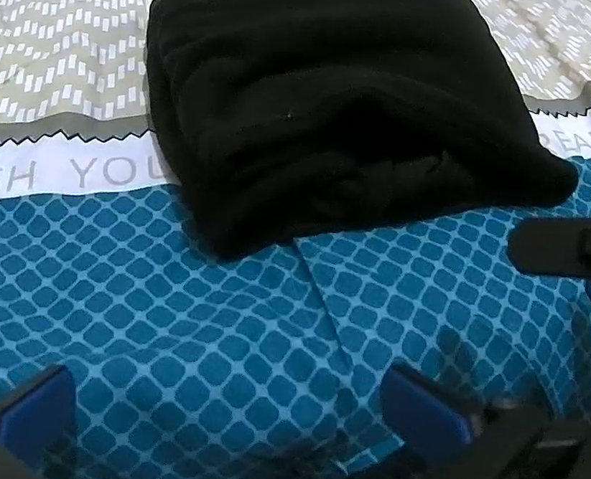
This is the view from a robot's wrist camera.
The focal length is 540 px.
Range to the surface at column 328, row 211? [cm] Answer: about 23.5 cm
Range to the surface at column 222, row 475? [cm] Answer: about 17.4 cm
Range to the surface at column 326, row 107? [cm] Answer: about 20.9 cm
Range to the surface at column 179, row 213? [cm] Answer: about 24.2 cm
